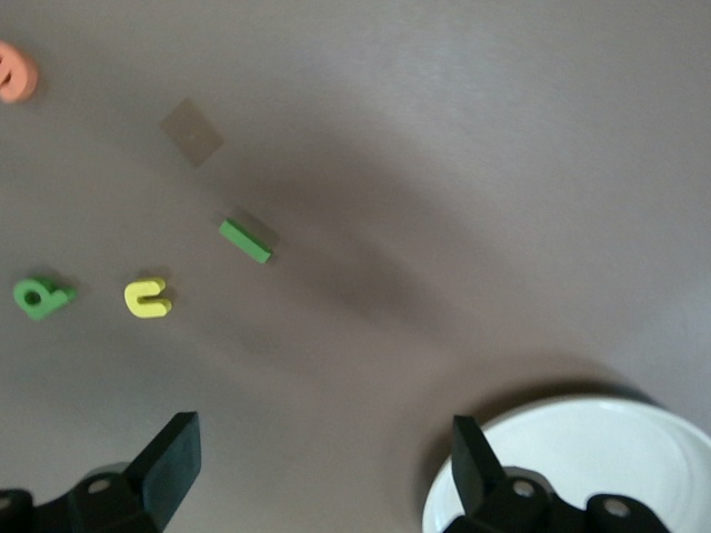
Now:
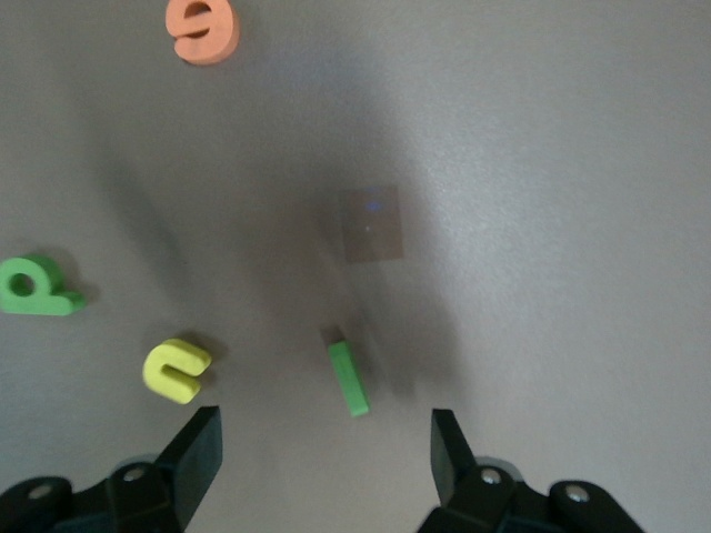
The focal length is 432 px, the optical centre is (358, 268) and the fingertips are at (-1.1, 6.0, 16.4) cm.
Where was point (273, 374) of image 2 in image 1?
[204, 267]
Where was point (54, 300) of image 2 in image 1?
[55, 296]
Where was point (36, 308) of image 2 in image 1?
[47, 307]
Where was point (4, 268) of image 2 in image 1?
[17, 291]
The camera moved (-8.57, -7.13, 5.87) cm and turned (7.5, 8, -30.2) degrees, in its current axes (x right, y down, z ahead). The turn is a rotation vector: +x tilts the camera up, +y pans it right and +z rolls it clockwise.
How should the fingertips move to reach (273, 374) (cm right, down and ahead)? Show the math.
In image 1: (204, 267)
Lens distortion: small
Corrected for the turn = (204, 267) rotated by (-7.5, -8, 30.2) degrees = (144, 225)
Shift in y = 225 − 374 = -149 px
Pixels from centre = 225 − 268 = -43 px
Depth = (focal length × move down − pixels from centre × move ahead) / shift = (432 × (-7.13) − (-43) × 5.87) / (-149) = (-3080.16 − (-252.41)) / (-149) = -2827.75 / (-149) = 19.0 cm
Right of the camera = (x − centre x) × depth / focal length = (273 − 358) × 19.0 / 432 = -3.7 cm
Down from the camera = (y − centre y) × depth / focal length = (374 − 268) × 19.0 / 432 = 4.7 cm
Offset = (right, down, depth) − fingertips = (-3.7, 4.7, 19.0) − (-1.1, 6.0, 16.4) = (-2.6, -1.3, 2.6) cm
Would closing now pinch that exact spot? no
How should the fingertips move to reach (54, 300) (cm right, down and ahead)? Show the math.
In image 1: (55, 296)
Lens distortion: small
Corrected for the turn = (55, 296) rotated by (-7.5, -8, 30.2) degrees = (-24, 166)
Shift in y = 166 − 300 = -134 px
Pixels from centre = 166 − 268 = -102 px
Depth = (focal length × move down − pixels from centre × move ahead) / shift = (432 × (-7.13) − (-102) × 5.87) / (-134) = (-3080.16 − (-598.74)) / (-134) = -2481.42 / (-134) = 18.5 cm
Right of the camera ≈ -13.2 cm
Down from the camera ≈ 1.4 cm
Offset = (right, down, depth) − fingertips = (-13.2, 1.4, 18.5) − (-1.1, 6.0, 16.4) = (-12.1, -4.6, 2.1) cm
Would closing now pinch that exact spot? no
